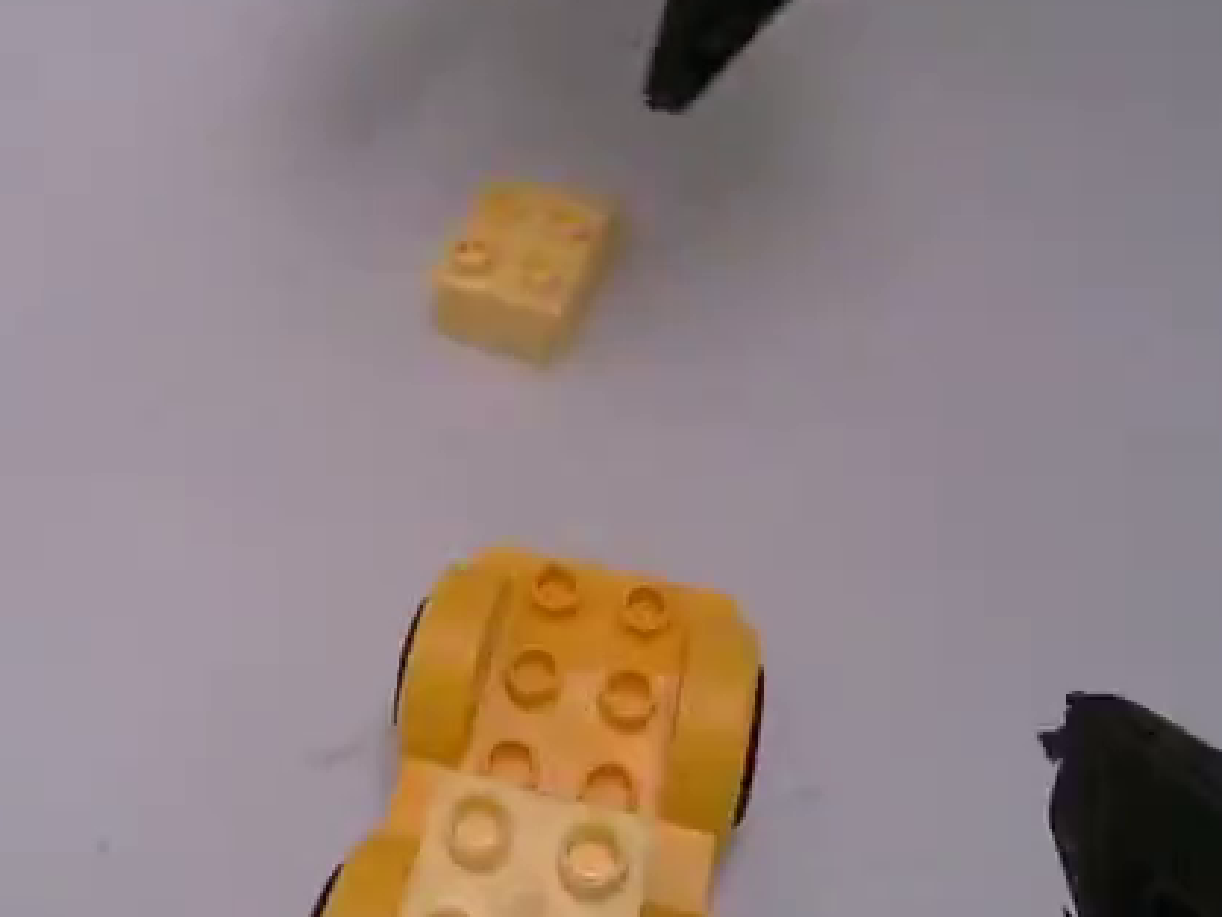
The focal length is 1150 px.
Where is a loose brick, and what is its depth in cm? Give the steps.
Position in the image: (524, 274)
Edges: (479, 349), (561, 186)
Apparent span = √((561 - 479)² + (349 - 186)²) = 182 px
True span ≈ 4.4 cm
Depth = focal length · true span / apparent span = 1150 · 4.4 / 182 = 27.8 cm
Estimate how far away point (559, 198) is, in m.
0.272
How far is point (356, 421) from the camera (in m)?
0.256
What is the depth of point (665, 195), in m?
0.299
